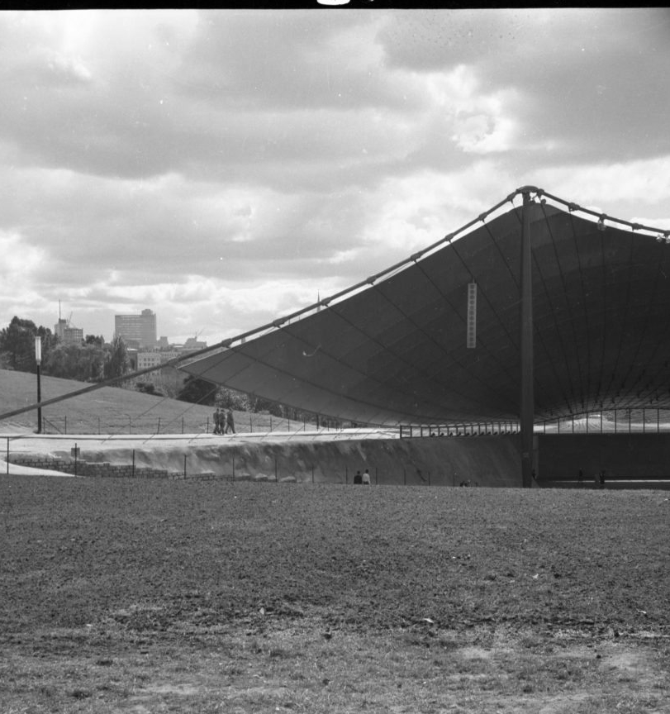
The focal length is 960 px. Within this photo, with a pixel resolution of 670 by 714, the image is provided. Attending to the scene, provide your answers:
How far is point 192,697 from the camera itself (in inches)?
307

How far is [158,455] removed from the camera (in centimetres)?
3833

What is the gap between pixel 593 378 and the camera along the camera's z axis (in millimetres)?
59563

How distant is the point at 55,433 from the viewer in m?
49.7

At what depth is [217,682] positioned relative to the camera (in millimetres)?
8268

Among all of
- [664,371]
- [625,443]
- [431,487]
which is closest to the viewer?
[431,487]

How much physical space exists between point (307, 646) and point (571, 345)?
39.7 meters

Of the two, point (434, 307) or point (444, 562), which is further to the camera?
point (434, 307)

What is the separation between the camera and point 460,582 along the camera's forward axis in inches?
460

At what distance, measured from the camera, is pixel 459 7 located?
21.0 feet

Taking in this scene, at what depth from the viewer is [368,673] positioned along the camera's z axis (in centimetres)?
854

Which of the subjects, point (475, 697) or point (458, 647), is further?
point (458, 647)

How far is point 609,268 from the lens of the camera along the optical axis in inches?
1431

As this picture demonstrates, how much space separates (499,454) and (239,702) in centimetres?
5750

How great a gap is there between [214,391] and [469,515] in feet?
56.3

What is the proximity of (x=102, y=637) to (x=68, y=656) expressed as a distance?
65 cm

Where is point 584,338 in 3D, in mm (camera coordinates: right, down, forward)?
(12084, -897, 46443)

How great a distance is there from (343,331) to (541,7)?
24383 millimetres

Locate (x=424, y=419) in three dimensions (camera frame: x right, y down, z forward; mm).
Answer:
(4592, 3213, 49324)

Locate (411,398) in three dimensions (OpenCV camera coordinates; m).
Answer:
(3.31, 1.82, 41.79)

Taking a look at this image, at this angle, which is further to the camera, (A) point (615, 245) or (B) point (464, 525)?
(A) point (615, 245)

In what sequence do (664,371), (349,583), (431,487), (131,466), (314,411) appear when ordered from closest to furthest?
(349,583)
(431,487)
(131,466)
(314,411)
(664,371)

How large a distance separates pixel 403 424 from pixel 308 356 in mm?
19076
